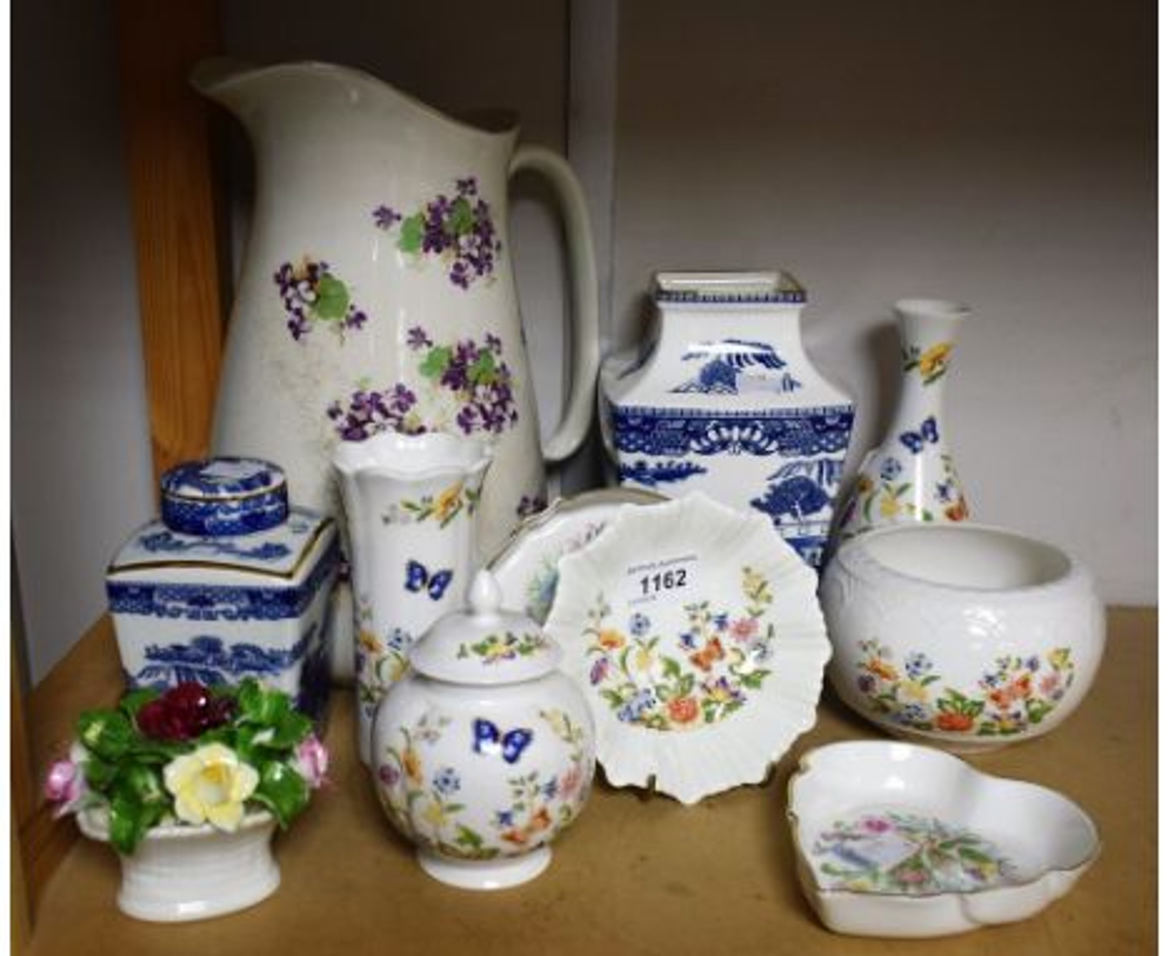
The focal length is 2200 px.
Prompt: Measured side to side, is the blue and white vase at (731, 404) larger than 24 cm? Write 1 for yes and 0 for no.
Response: 0

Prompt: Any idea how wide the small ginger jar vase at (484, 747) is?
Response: About 9.8 cm, judging by the image.

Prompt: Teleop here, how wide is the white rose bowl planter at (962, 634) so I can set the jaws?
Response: Approximately 13.8 cm.

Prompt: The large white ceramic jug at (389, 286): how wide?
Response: The large white ceramic jug at (389, 286): about 19.1 cm.

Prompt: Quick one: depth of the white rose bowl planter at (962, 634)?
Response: Depth: 106.6 cm.

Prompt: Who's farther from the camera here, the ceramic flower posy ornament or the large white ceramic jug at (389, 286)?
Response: The large white ceramic jug is further.

